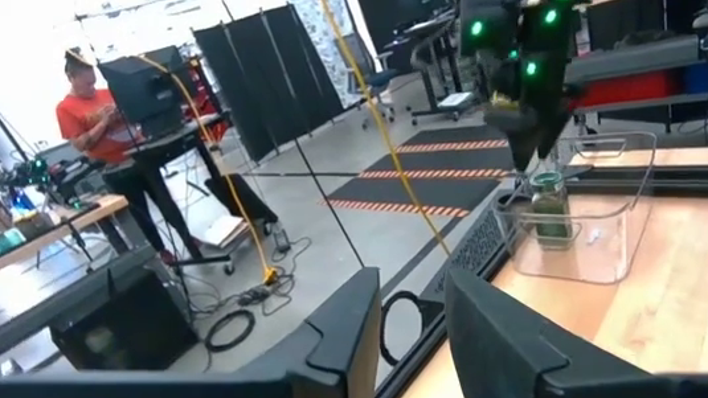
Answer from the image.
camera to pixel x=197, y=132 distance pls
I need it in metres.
approx. 3.178 m

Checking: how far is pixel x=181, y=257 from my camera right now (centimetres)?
approx. 344.8 cm

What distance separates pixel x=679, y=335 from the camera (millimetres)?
approx. 423 mm

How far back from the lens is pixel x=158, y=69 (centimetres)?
approx. 295.4 cm

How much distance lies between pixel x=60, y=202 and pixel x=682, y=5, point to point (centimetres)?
approx. 363.3 cm

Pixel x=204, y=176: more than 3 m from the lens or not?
yes

